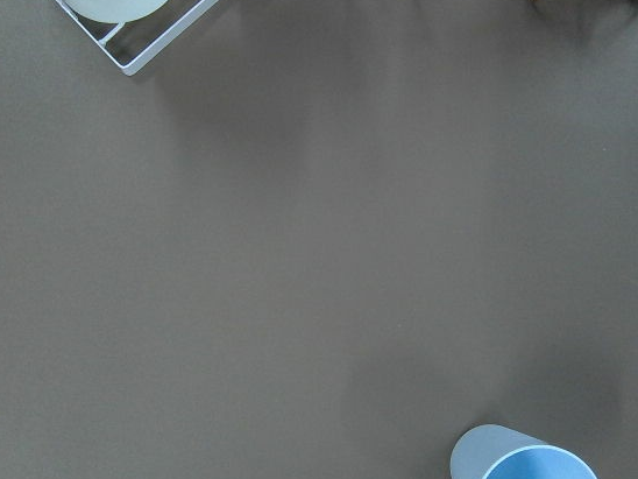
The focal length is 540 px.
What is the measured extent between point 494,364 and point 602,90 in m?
0.22

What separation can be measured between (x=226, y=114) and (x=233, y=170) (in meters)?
0.04

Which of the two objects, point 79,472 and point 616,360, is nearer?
point 79,472

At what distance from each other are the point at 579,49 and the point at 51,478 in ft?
1.60

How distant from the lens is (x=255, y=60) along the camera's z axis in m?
0.40

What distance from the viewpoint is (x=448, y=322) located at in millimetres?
387

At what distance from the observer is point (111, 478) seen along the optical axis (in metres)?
0.37

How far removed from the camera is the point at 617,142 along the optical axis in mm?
404

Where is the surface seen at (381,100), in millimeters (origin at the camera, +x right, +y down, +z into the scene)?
(46, -101, 397)

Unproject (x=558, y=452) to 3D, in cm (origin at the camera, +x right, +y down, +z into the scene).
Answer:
(14.4, 12.9, 32.4)

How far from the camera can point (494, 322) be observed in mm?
389

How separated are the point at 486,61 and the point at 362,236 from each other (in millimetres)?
160

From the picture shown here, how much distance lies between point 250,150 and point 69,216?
13.4 cm

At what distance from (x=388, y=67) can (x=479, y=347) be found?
21.4 cm

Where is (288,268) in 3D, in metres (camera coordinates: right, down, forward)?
(-0.022, 0.021, 0.384)

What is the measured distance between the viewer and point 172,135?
0.39m

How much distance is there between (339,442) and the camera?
37.6 centimetres

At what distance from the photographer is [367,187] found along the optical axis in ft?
1.29

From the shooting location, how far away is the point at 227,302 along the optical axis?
0.38 m

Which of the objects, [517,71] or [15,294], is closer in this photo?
[15,294]
